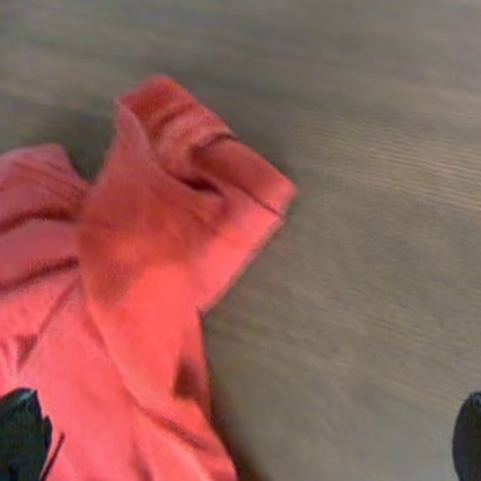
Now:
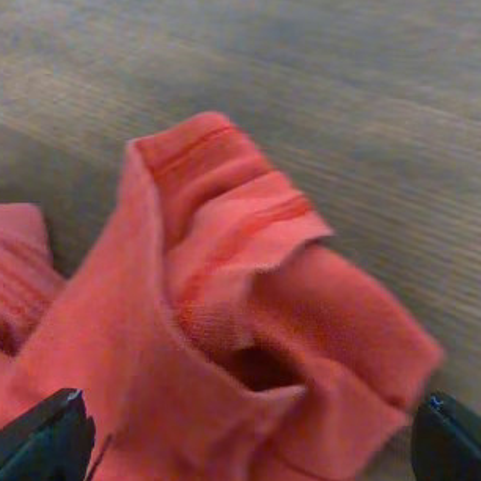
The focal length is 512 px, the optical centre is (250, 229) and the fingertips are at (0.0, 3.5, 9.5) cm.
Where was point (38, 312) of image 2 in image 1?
[80, 197]
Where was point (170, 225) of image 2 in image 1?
[148, 133]
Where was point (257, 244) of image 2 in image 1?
[192, 137]
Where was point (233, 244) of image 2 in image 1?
[181, 138]
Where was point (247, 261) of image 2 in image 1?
[189, 144]
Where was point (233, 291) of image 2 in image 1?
[183, 156]
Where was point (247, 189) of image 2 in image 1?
[186, 113]
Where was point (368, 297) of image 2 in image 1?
[252, 159]
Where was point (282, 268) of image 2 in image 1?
[206, 146]
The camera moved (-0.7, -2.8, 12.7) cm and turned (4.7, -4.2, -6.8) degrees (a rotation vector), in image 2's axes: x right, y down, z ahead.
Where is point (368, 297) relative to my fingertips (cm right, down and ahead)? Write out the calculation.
Same point in image 1: (252, 159)
Lens distortion: small
Corrected for the turn = (252, 159) rotated by (-4.7, 4.2, 6.8) degrees = (295, 204)
Shift in y = 204 - 297 = -93 px
Pixels from centre = 204 - 229 = -25 px
Depth = (focal length * move down - pixels from centre * move ahead) / shift = (512 * (-2.8) - (-25) * 12.7) / (-93) = (-1433.6 - (-317.5)) / (-93) = -1116.1 / (-93) = 12.0 cm
Right of the camera = (x - centre x) * depth / focal length = (368 - 250) * 12.0 / 512 = 2.8 cm
Down from the camera = (y - centre y) * depth / focal length = (297 - 229) * 12.0 / 512 = 1.6 cm
From the fingertips = (right, down, depth) - fingertips = (2.8, 1.6, 12.0) - (0.0, 3.5, 9.5) = (2.8, -1.9, 2.5) cm
Between the fingers? no
